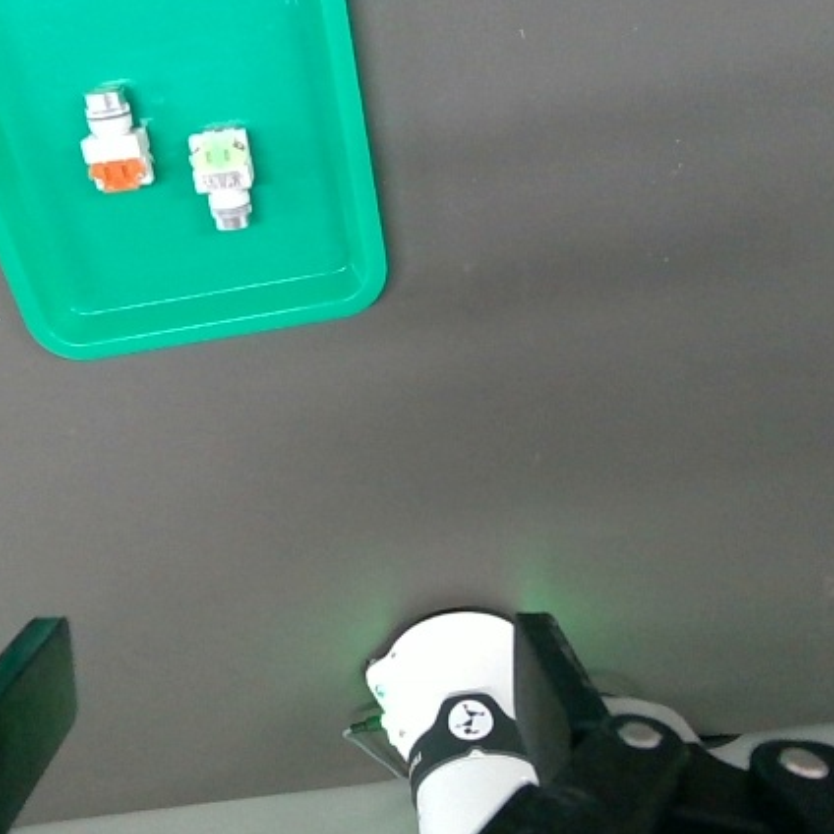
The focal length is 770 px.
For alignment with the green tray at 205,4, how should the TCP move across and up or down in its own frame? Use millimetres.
left: 78 millimetres and up: 269 millimetres
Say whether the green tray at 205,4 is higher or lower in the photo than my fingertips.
higher
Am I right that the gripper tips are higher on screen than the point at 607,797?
yes
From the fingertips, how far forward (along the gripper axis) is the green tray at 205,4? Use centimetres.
33.7 centimetres
